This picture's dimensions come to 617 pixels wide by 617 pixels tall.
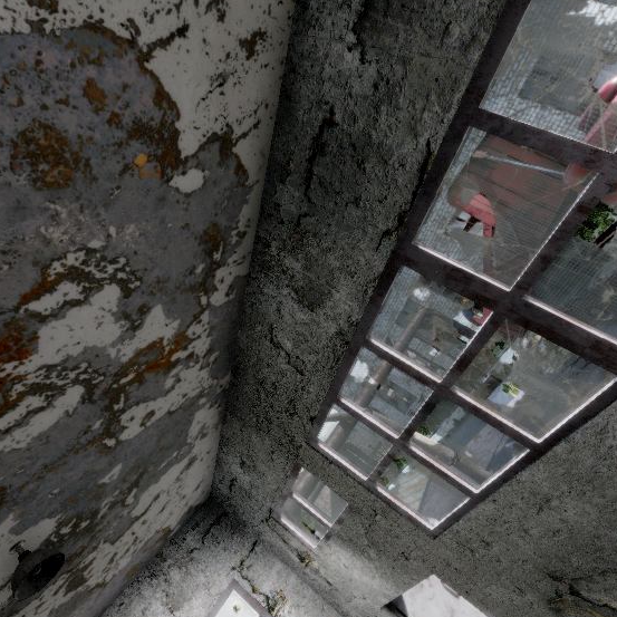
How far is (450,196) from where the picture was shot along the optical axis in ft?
32.7

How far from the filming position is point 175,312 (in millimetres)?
4265

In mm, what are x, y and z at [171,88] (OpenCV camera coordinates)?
(-1068, -1701, 2759)

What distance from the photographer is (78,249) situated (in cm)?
278

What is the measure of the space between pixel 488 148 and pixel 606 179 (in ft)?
29.1

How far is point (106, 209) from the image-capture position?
2.81m

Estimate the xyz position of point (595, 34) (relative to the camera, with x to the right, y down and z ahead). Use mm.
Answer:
(14506, -13910, 18640)

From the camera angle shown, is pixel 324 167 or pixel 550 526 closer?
pixel 324 167

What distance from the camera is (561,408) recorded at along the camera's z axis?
35.4ft

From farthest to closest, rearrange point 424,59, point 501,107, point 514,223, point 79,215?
point 501,107 > point 514,223 > point 424,59 > point 79,215

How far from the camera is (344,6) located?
3.19 meters

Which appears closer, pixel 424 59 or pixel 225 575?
pixel 424 59

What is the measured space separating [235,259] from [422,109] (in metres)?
2.76

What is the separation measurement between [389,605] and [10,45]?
396 inches

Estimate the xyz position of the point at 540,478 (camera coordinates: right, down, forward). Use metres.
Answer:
(2.67, 1.96, 4.16)

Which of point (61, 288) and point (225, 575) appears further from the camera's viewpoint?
point (225, 575)

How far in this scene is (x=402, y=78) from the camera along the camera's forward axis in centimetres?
320

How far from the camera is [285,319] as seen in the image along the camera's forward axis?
5272 millimetres

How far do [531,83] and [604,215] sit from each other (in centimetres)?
2448

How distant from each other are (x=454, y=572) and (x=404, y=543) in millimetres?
814

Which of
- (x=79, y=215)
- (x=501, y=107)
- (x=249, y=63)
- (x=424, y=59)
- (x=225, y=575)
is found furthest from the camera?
(x=501, y=107)

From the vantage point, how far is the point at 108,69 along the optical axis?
7.62 ft

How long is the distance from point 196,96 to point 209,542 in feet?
32.9
